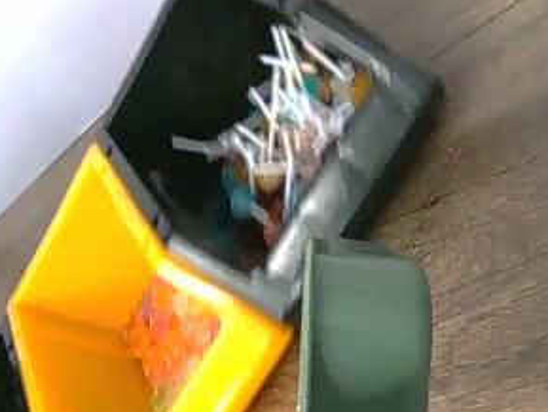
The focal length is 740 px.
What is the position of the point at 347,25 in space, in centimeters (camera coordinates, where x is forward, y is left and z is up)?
(33.2, -3.3, 7.7)

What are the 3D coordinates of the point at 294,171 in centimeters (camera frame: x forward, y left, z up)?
(37.1, -1.1, 1.6)

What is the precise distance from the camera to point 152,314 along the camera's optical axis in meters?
0.46

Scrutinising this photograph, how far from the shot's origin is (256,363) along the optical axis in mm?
330

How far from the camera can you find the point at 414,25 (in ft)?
1.23

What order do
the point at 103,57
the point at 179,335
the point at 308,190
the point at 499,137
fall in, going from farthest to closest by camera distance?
the point at 103,57 > the point at 179,335 > the point at 308,190 > the point at 499,137

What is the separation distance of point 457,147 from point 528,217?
55mm

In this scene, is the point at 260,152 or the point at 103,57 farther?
the point at 103,57

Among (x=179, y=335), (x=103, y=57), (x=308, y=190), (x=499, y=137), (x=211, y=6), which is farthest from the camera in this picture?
(x=103, y=57)

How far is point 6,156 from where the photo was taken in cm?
78.4

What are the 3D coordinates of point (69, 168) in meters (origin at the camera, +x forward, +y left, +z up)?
(0.709, 0.189, 0.033)

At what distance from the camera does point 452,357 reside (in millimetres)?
281

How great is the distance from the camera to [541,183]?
278 millimetres

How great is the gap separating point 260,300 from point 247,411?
0.264 ft

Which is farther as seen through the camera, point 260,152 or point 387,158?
point 260,152

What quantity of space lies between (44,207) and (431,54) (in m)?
0.48

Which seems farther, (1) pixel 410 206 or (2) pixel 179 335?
(2) pixel 179 335

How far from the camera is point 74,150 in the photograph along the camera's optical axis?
0.71 meters

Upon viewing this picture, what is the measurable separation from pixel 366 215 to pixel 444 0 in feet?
0.37

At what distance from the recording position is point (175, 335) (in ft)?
1.43

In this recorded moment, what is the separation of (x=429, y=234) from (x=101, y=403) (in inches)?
8.36

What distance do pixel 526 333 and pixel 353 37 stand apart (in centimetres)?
14.7

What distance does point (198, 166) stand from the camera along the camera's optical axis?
0.43 metres
